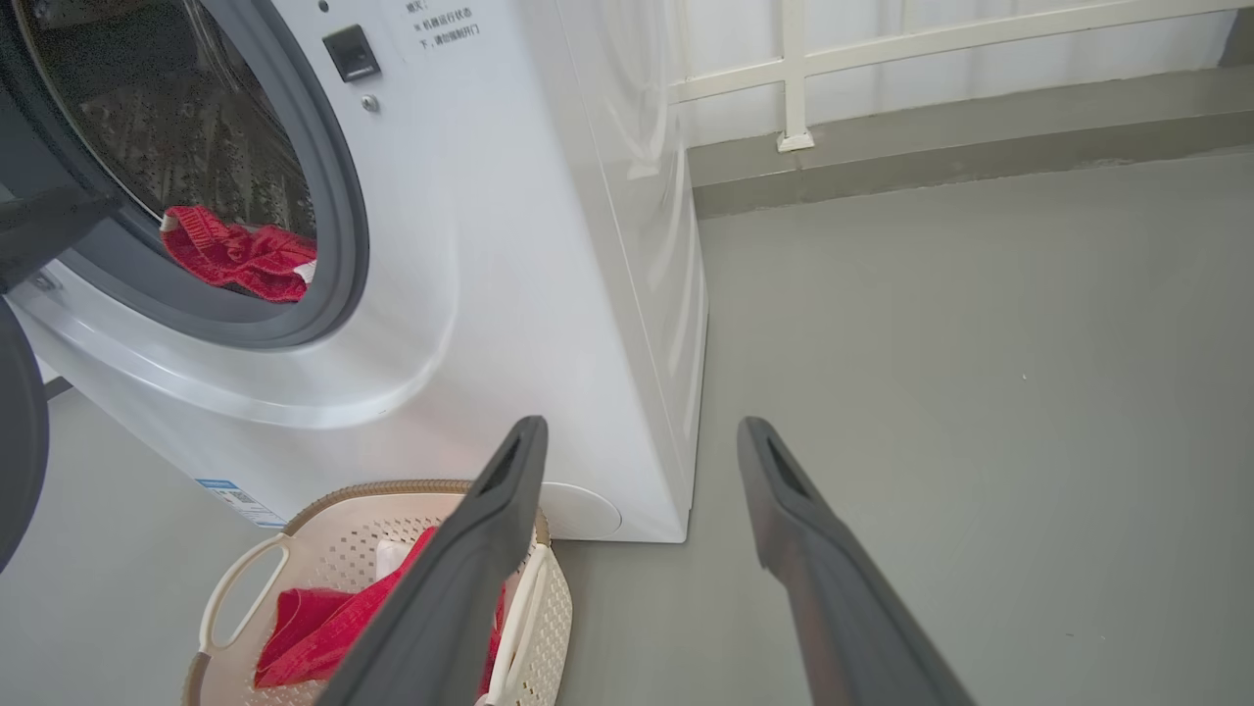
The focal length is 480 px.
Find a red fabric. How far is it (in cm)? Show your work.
Position in the image: (232, 256)
Opposite edges: (161, 232), (292, 268)
Span in the image = √((292 − 161)² + (268 − 232)²) = 136 px
Physical span ≈ 11.2 cm
Distance = focal length × physical span ÷ span in the image = 480 × 11.2 ÷ 136 = 39.5 cm
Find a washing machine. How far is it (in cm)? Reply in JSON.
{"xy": [442, 133], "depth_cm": 23.8}
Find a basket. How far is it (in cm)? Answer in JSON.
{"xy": [367, 513], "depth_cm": 47.9}
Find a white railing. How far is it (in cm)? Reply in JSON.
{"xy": [798, 65], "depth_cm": 90.3}
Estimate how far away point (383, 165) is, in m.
0.269
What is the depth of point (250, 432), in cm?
45.8
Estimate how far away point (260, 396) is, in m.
0.440
